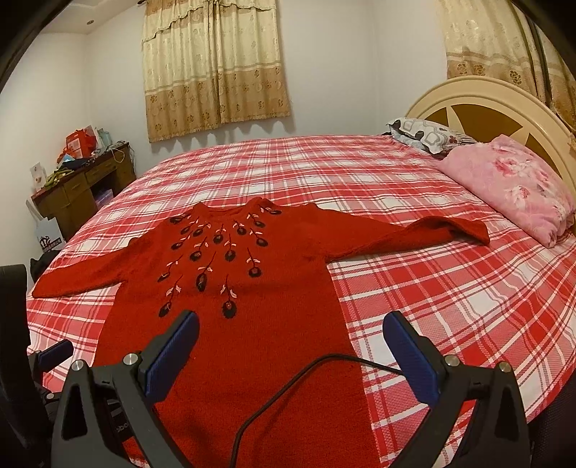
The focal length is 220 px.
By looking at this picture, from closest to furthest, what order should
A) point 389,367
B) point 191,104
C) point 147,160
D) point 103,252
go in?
point 389,367
point 103,252
point 191,104
point 147,160

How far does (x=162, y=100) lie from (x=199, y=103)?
0.42m

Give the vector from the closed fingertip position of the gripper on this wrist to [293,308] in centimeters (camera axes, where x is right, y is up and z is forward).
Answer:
(0.3, -3.7, 13.3)

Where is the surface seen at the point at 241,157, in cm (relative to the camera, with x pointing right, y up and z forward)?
(-21.1, 39.3, 89.5)

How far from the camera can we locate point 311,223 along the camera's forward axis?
412mm

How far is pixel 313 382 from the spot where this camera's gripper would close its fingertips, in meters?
0.11

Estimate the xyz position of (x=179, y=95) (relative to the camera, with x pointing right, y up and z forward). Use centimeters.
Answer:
(-107.8, 148.1, 157.8)

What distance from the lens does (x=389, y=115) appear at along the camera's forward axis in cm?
168.5

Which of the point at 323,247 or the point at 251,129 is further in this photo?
the point at 251,129

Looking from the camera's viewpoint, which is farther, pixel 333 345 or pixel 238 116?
pixel 238 116

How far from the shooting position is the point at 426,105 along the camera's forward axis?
1114 mm

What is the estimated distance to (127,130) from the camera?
1699mm

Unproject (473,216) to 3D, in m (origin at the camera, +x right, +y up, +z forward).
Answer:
(0.462, 0.079, 0.411)

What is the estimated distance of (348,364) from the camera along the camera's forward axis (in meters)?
0.20

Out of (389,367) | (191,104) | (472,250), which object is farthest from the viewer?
(191,104)

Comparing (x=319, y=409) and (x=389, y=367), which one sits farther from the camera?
(x=389, y=367)

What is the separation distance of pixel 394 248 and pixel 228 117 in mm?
2047

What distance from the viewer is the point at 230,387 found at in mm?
185

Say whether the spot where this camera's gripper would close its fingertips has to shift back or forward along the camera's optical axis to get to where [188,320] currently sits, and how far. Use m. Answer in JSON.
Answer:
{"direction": "back", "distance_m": 0.032}

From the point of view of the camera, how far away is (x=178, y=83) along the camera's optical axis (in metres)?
1.50

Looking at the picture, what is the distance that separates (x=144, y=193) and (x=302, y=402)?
817 millimetres

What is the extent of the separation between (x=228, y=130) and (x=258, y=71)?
26.64 inches

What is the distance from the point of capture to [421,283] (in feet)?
0.90

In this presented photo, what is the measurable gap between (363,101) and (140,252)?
2.33 meters

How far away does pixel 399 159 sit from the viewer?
77.5 centimetres

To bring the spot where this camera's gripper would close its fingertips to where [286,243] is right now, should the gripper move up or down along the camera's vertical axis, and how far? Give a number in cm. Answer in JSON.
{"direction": "up", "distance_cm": 4.3}

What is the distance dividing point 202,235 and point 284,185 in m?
0.28
